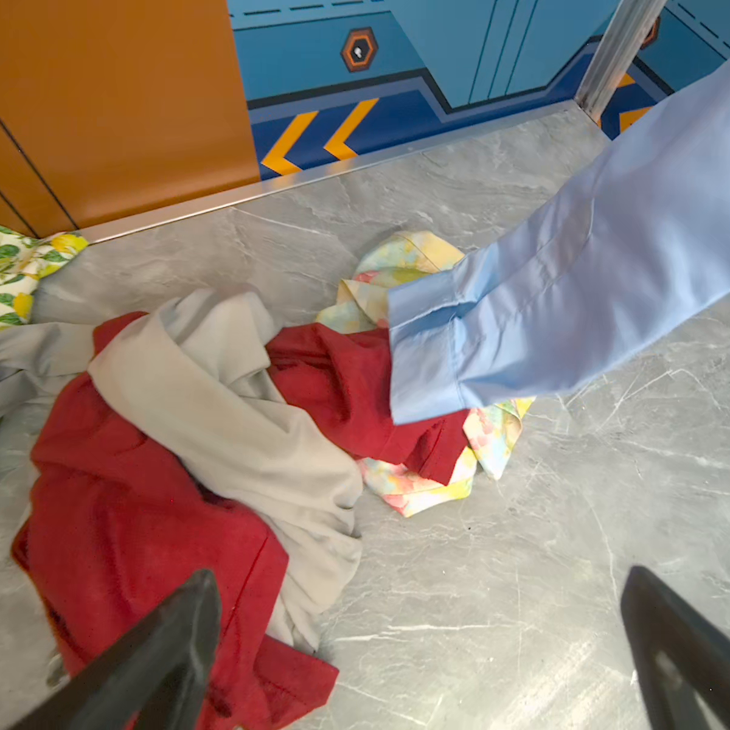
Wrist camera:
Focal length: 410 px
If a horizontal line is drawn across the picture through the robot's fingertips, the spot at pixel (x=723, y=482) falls above it.
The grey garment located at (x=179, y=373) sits 0.215m from the gripper's fingertips.
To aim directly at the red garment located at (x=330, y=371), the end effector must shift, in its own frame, down.
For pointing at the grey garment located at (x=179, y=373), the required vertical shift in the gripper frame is down.
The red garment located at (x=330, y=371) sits 0.216m from the gripper's fingertips.
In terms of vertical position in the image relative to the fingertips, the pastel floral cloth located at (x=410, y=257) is further up.
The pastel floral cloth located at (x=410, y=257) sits 0.364m from the gripper's fingertips.
